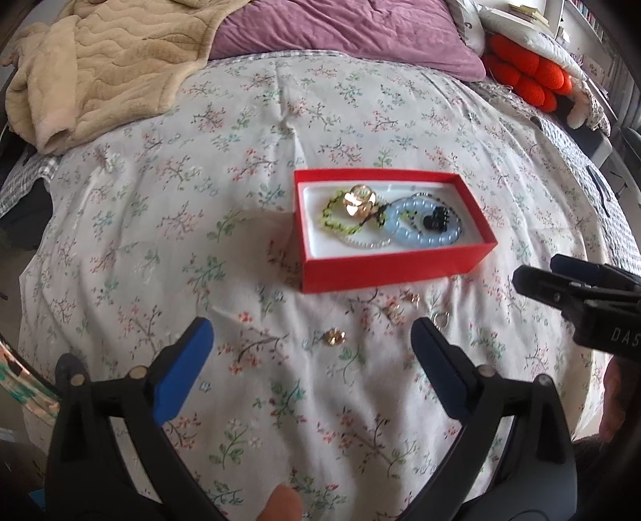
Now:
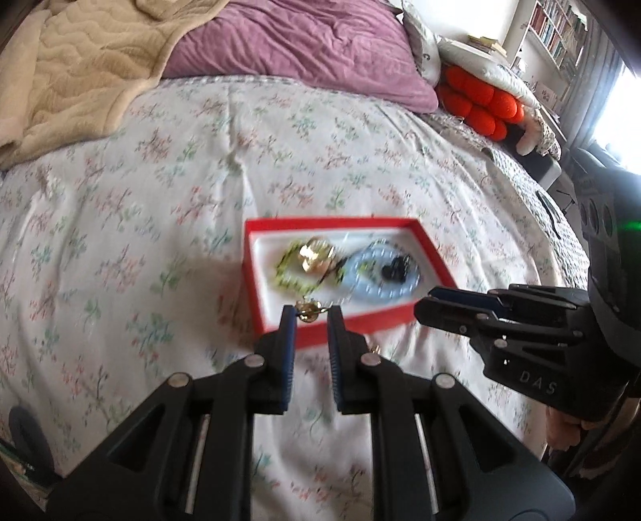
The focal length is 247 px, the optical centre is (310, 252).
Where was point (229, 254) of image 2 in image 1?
[282, 205]
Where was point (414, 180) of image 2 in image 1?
[461, 143]
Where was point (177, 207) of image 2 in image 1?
[233, 167]
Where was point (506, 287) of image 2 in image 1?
[553, 256]
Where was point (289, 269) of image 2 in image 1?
[334, 213]
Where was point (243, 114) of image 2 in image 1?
[291, 85]
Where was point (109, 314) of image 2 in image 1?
[167, 259]
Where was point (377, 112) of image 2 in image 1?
[423, 79]
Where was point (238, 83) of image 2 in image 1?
[285, 58]
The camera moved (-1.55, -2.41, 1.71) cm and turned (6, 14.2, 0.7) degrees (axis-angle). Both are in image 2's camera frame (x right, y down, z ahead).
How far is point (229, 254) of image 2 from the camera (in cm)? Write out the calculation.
In image 1: (282, 205)
Lens distortion: small
With the camera's turn undone = (282, 205) rotated by (-6, -14.2, -0.7) degrees = (217, 230)
Shift in y = 230 − 254 = -24 px
Pixels from centre = 230 − 252 = -22 px
Depth = (focal length × move down − pixels from centre × move ahead) ÷ shift = (247 × (-2.41) − (-22) × 1.71) ÷ (-24) = (-595.27 − (-37.62)) ÷ (-24) = -557.65 ÷ (-24) = 23.2 cm
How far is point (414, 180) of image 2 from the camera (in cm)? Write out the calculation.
In image 1: (461, 143)
Lens distortion: too large to triangulate
Estimated depth ≈ 37.7 cm
